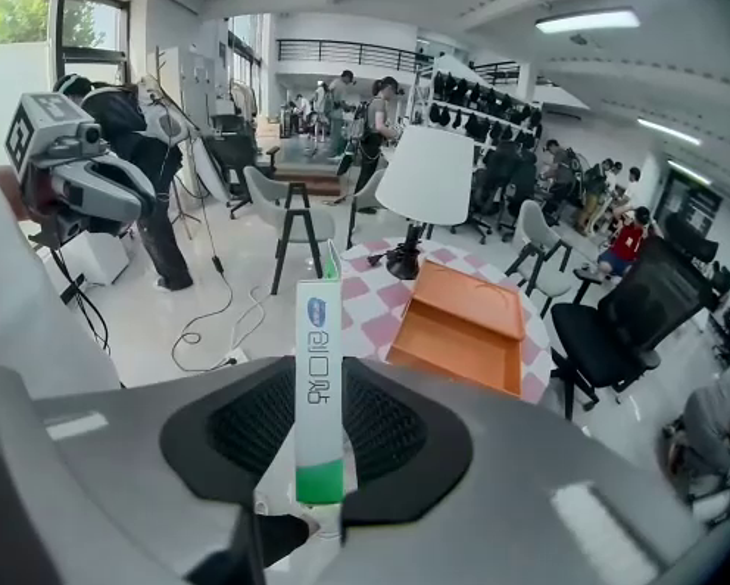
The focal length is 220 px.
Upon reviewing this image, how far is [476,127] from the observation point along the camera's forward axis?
251.8 centimetres

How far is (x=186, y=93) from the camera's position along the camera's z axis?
1190 millimetres

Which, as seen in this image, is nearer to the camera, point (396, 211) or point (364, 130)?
point (396, 211)

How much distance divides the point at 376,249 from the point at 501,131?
3.528m

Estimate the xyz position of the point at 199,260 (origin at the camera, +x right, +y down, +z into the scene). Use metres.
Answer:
(-1.339, -0.224, 1.486)

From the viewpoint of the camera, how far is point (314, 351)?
11.2 centimetres

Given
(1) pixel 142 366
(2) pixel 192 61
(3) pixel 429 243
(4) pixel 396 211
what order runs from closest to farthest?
(4) pixel 396 211 → (3) pixel 429 243 → (1) pixel 142 366 → (2) pixel 192 61

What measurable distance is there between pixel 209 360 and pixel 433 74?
358.0 centimetres

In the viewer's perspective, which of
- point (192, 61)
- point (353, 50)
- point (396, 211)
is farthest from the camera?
point (353, 50)

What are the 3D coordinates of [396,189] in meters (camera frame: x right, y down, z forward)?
(0.070, -0.208, 0.426)

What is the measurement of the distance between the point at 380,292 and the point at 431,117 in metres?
2.991

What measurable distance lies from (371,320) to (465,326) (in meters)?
0.196

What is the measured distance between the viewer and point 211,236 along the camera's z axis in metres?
1.698

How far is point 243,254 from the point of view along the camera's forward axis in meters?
1.629

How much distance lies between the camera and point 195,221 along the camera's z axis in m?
1.856

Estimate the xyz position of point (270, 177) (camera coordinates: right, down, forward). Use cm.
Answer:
(-100.7, -123.2, 203.7)

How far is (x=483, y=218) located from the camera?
9.520 feet

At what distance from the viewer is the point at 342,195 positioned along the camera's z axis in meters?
2.813

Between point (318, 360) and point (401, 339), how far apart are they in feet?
1.162

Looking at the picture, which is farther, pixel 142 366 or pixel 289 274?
pixel 289 274

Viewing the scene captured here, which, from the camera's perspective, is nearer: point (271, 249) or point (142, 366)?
point (142, 366)

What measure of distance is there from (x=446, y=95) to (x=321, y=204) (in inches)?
86.45

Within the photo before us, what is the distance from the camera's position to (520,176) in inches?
82.16
